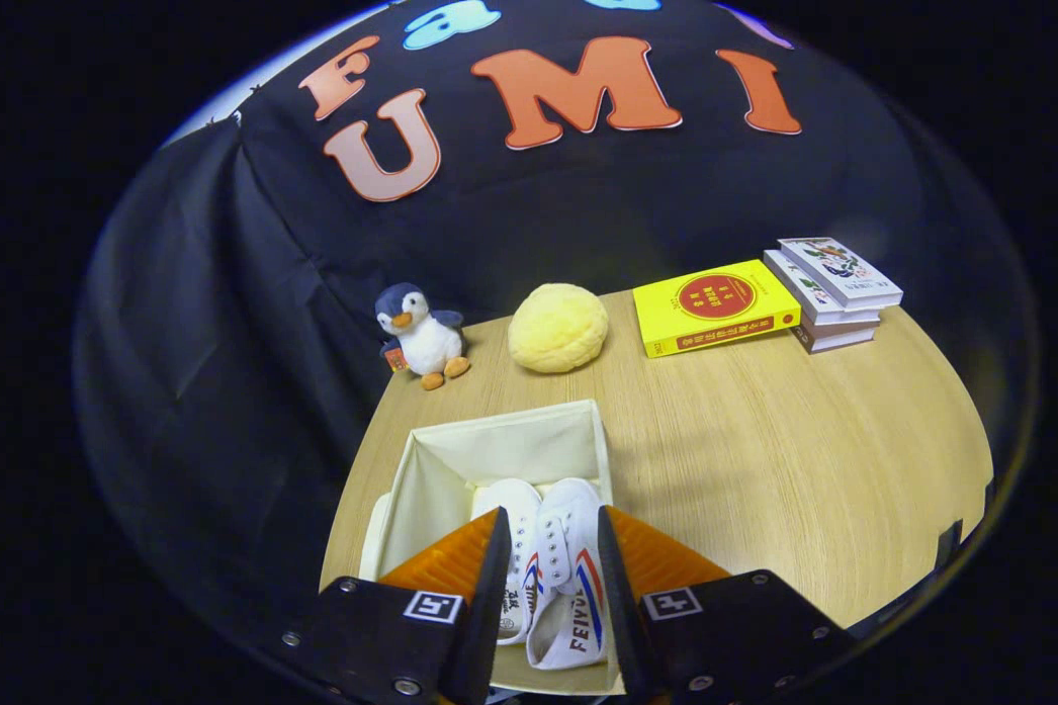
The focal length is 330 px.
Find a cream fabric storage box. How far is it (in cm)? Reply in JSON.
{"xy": [500, 422], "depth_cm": 29.4}
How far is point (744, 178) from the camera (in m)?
0.487
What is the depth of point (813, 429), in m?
0.322
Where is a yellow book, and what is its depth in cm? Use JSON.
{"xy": [714, 306], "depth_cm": 47.5}
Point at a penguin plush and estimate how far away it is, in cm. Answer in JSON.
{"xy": [421, 334], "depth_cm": 56.8}
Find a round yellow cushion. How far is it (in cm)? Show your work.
Pixel: (557, 327)
Endpoints: (508, 328), (608, 328)
Span in pixels = 608 − 508 = 100 px
Physical span ≈ 15.5 cm
Distance from the camera = focal length × physical span / span in pixels = 330 × 15.5 / 100 = 51.1 cm
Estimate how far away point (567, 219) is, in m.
0.632
